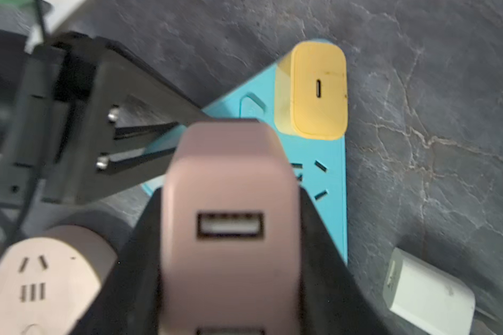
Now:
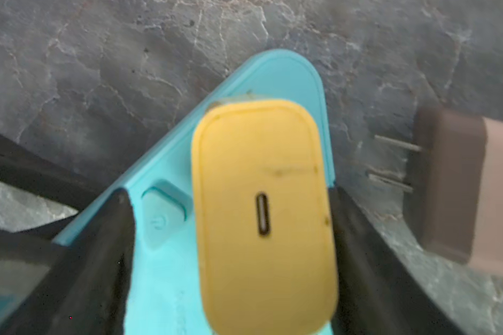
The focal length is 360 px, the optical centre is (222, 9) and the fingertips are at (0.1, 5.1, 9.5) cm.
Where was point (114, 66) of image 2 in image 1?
[203, 44]
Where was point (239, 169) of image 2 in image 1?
[311, 67]
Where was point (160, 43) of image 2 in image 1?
[236, 34]
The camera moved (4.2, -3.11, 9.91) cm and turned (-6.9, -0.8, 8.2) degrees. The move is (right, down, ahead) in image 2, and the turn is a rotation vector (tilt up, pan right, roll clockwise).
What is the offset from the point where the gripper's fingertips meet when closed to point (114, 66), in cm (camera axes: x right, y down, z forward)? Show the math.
Match in image 1: (203, 44)
Lens distortion: small
Corrected for the turn = (203, 44) rotated by (6.9, 0.8, -8.2) degrees = (210, 3)
Disparity in x = 210 - 114 = 96 px
Pixels from centre = 210 - 222 = -12 px
Depth = (focal length * move right - pixels from centre * move ahead) / disparity = (360 * 4.2 - (-12) * 9.91) / 96 = (1512 - (-118.92)) / 96 = 1630.92 / 96 = 17.0 cm
Right of the camera ~ -5.1 cm
Down from the camera ~ 2.5 cm
From the fingertips = (right, down, depth) - fingertips = (-5.1, 2.5, 17.0) - (0.1, 5.1, 9.5) = (-5.2, -2.6, 7.5) cm
If I closed now, would that point be between the fingertips? no
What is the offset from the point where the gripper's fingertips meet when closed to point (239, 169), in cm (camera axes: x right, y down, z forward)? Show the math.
Match in image 1: (311, 67)
Lens distortion: small
Corrected for the turn = (311, 67) rotated by (6.9, 0.8, -8.2) degrees = (320, 10)
Disparity in y = 10 - 169 = -159 px
Pixels from centre = 10 - 9 = 1 px
Depth = (focal length * move down - pixels from centre * move ahead) / disparity = (360 * (-3.11) - 1 * 9.91) / (-159) = (-1119.6 - 9.91) / (-159) = -1129.51 / (-159) = 7.1 cm
Right of the camera ~ 0.3 cm
Down from the camera ~ 3.0 cm
From the fingertips = (right, down, depth) - fingertips = (0.3, 3.0, 7.1) - (0.1, 5.1, 9.5) = (0.2, -2.1, -2.4) cm
If I closed now, would that point be between the fingertips? no
